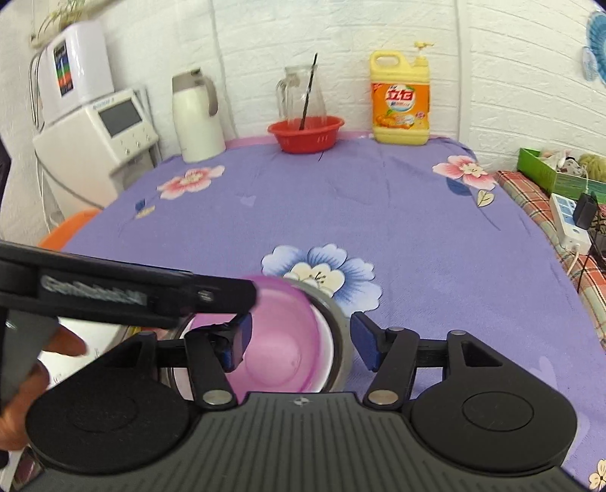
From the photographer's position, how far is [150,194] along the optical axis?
0.56 metres

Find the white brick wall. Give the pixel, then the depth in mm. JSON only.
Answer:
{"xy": [341, 35], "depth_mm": 567}

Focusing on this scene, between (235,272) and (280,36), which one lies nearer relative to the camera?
(235,272)

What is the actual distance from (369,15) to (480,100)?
0.38m

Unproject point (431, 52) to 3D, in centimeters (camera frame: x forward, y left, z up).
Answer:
(54.6, -33.2, 50.6)

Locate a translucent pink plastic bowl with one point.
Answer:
[279,341]

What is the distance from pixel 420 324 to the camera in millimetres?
229

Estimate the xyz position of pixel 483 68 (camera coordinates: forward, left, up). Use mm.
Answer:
(530, -486, 483)

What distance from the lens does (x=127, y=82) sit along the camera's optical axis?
0.69 metres

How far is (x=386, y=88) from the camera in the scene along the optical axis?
1.807 feet

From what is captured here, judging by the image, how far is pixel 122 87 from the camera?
0.70 meters

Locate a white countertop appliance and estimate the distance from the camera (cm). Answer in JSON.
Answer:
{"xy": [98, 144], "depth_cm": 59.4}

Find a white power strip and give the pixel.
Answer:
[569,220]

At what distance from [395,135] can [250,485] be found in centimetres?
69.0

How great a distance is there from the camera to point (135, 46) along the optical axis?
2.006 ft

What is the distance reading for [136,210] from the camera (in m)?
0.51

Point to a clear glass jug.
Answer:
(300, 94)

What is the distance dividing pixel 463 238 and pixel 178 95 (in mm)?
714

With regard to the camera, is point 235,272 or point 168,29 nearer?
point 235,272

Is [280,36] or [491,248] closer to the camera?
[491,248]

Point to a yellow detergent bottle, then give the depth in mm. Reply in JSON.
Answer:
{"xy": [400, 102], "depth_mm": 558}

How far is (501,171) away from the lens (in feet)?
2.14

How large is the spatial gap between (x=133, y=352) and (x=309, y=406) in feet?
0.19
